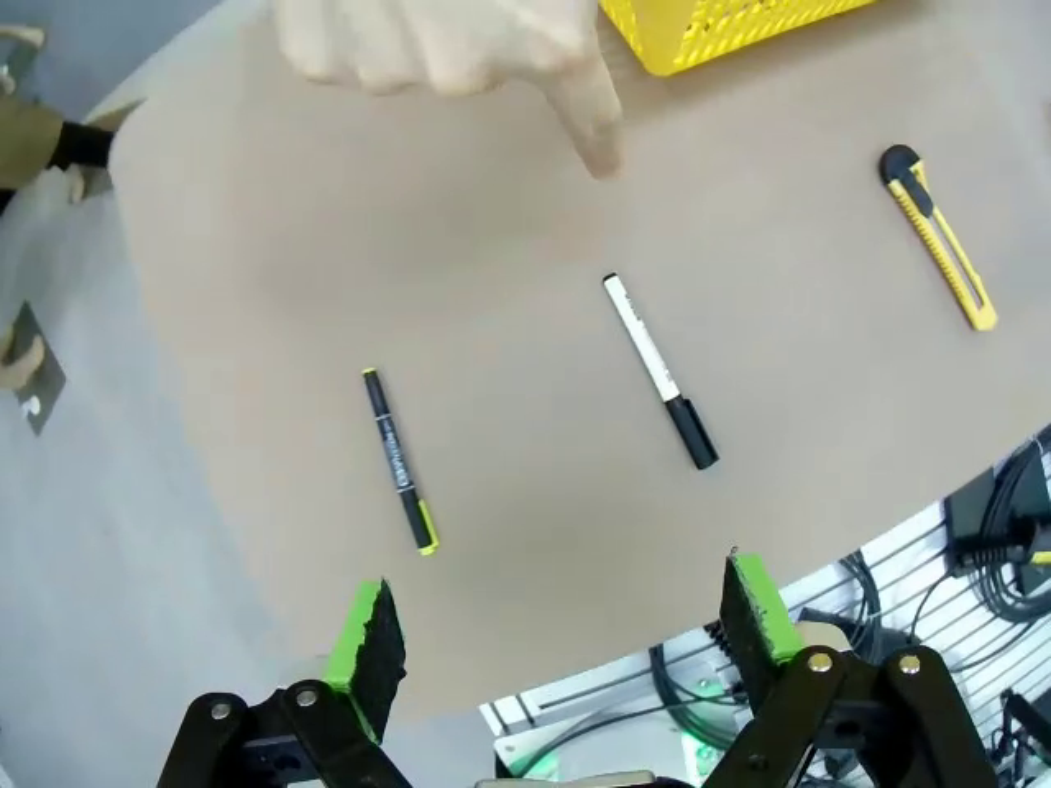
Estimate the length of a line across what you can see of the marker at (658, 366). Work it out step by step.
True size ≈ 13.6 cm
Opposite edges: (611, 275), (709, 464)
Apparent size = √((709 - 611)² + (464 - 275)²) = 213 px
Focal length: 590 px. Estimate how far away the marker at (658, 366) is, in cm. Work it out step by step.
Depth = focal length × true size / apparent size = 590 × 13.6 / 213 = 37.7 cm
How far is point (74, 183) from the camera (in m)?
1.411
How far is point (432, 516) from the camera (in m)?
0.403
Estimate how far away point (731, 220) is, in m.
0.362
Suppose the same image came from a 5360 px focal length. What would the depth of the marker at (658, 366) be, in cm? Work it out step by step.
Depth = focal length × true size / apparent size = 5360 × 13.6 / 213 = 342.2 cm
